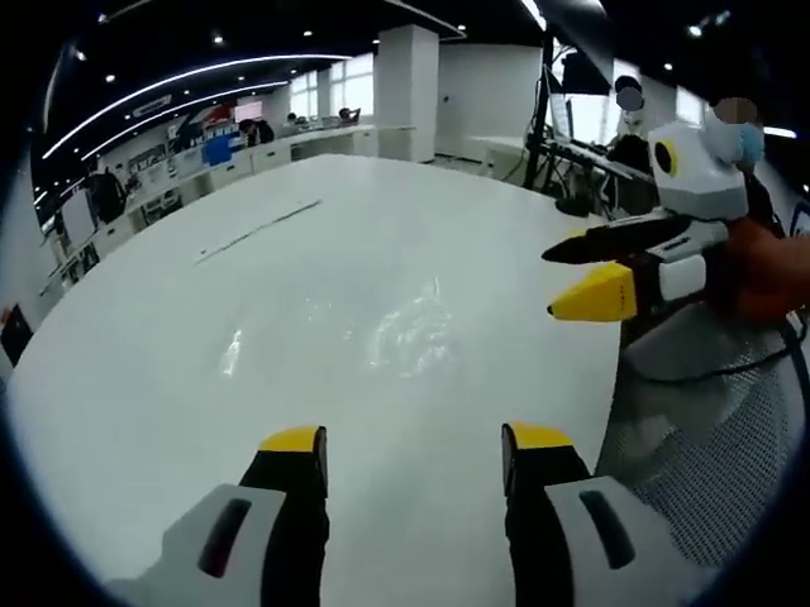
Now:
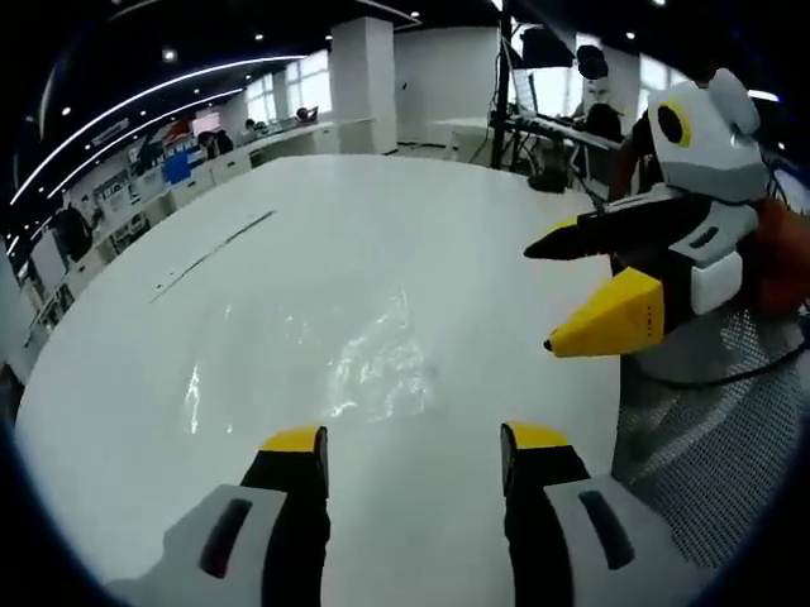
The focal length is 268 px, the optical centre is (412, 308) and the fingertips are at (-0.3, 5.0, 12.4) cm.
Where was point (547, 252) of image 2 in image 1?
[561, 257]
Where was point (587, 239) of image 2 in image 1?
[594, 249]
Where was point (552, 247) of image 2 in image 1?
[565, 253]
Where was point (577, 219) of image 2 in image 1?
[586, 232]
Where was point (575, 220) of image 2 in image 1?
[584, 232]
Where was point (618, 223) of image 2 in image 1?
[618, 236]
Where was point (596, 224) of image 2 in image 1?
[601, 236]
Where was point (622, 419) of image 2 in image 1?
[613, 413]
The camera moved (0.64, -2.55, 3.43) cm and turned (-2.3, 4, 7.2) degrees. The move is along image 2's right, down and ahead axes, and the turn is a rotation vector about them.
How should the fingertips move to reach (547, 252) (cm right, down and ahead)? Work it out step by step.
In image 1: (561, 257)
Lens distortion: too large to triangulate
Estimated depth ≈ 17.3 cm
Right of the camera ≈ 9.8 cm
Down from the camera ≈ -4.1 cm
From the fingertips = (right, down, depth) - fingertips = (9.8, -4.1, 17.3) - (-0.3, 5.0, 12.4) = (10.1, -9.1, 4.9) cm
Between the fingers? no
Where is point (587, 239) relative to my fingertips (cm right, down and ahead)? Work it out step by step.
In image 1: (594, 249)
Lens distortion: too large to triangulate
Estimated depth ≈ 15.3 cm
Right of the camera ≈ 12.2 cm
Down from the camera ≈ -4.8 cm
From the fingertips = (right, down, depth) - fingertips = (12.2, -4.8, 15.3) - (-0.3, 5.0, 12.4) = (12.5, -9.8, 2.9) cm
Between the fingers? no
